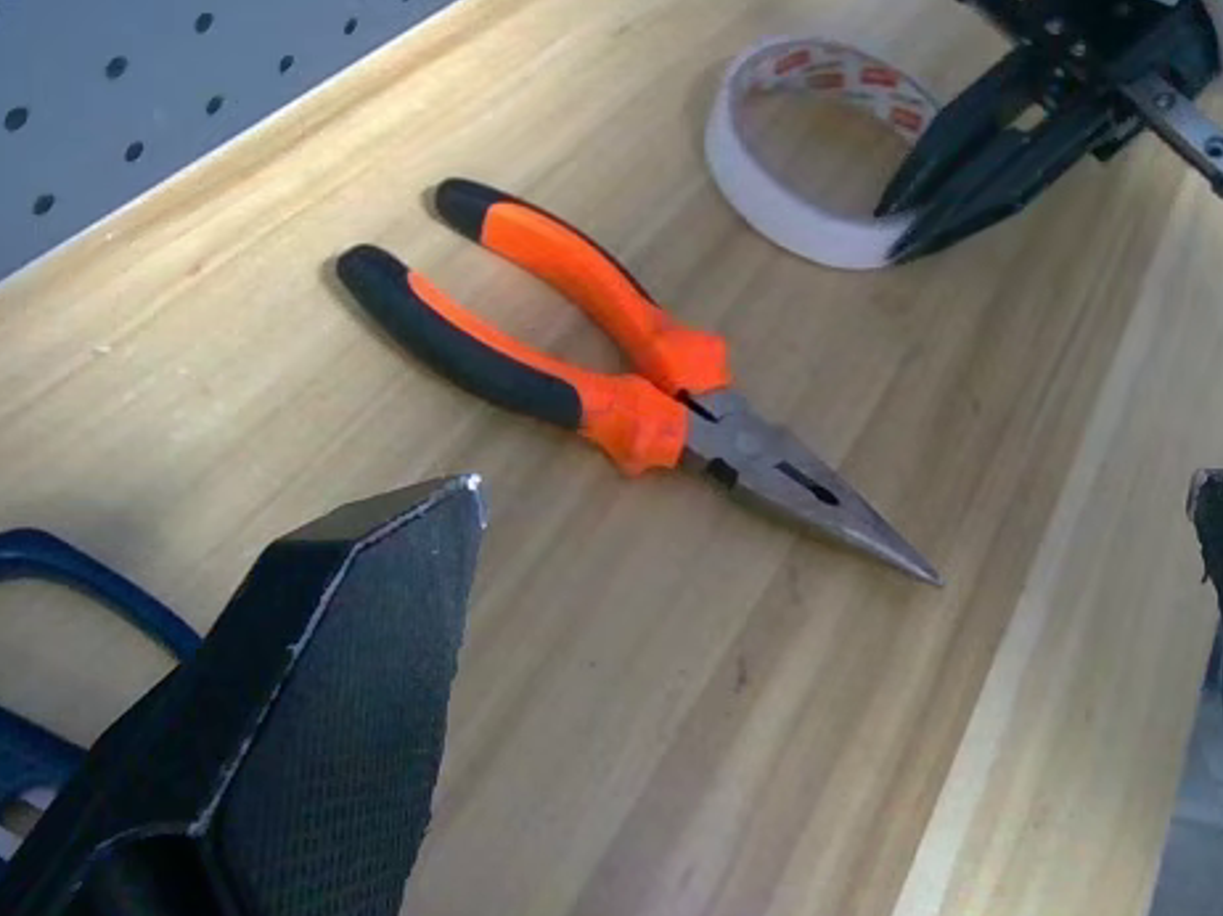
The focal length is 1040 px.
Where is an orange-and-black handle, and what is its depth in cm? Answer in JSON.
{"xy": [684, 361], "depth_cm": 26.0}
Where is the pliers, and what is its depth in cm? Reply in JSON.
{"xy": [673, 414], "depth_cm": 25.1}
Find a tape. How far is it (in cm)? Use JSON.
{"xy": [795, 64], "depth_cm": 35.2}
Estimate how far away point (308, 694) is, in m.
0.067
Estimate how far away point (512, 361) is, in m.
0.245
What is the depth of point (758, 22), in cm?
37.2
